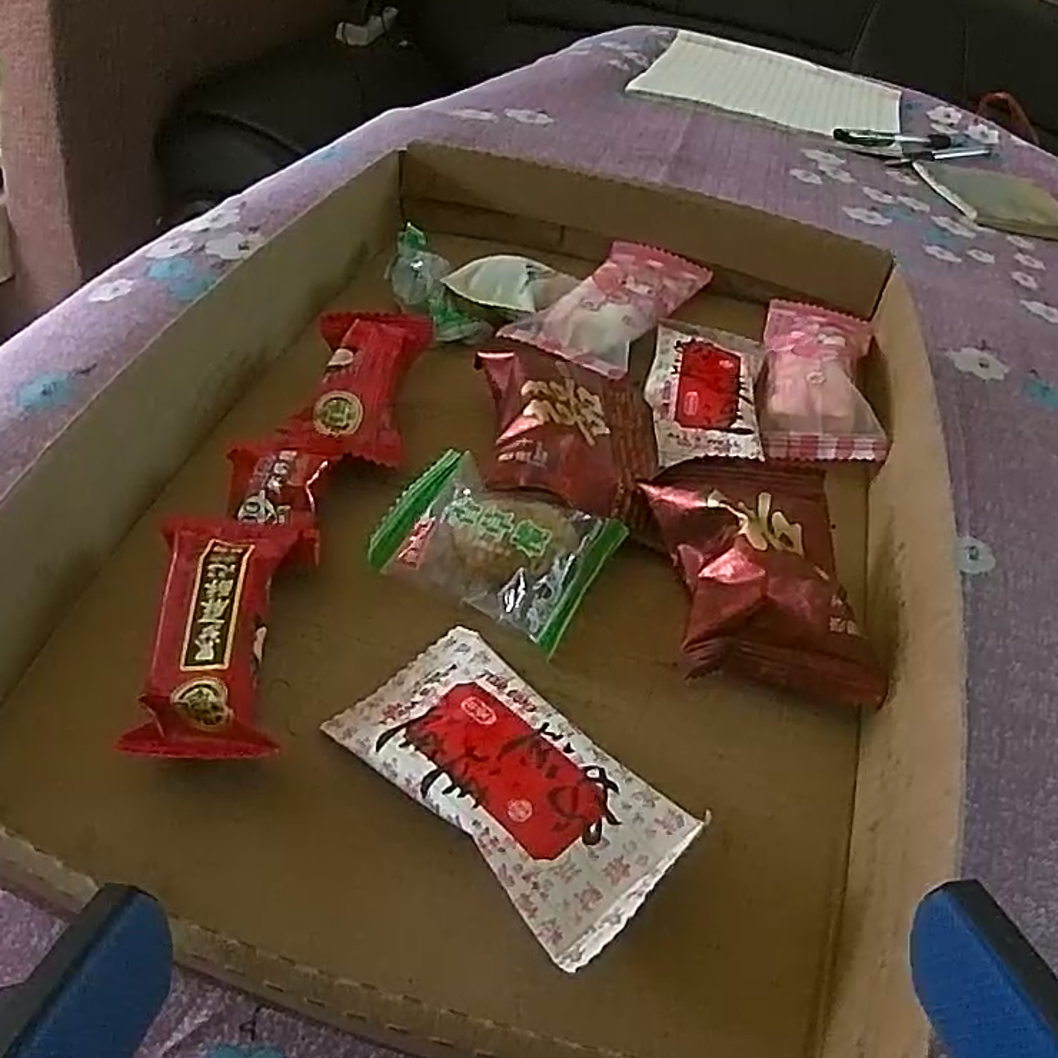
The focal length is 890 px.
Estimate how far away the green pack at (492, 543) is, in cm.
21.3
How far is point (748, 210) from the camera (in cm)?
30.1
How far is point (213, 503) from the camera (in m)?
0.23
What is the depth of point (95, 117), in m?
1.02
